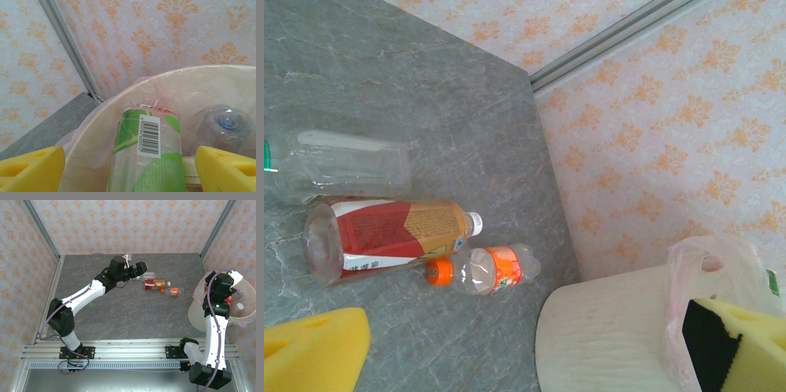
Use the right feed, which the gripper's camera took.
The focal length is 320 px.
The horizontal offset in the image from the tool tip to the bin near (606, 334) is 11 cm to the right.
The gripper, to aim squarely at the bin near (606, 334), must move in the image down.
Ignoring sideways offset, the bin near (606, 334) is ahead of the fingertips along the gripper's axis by 23 cm.
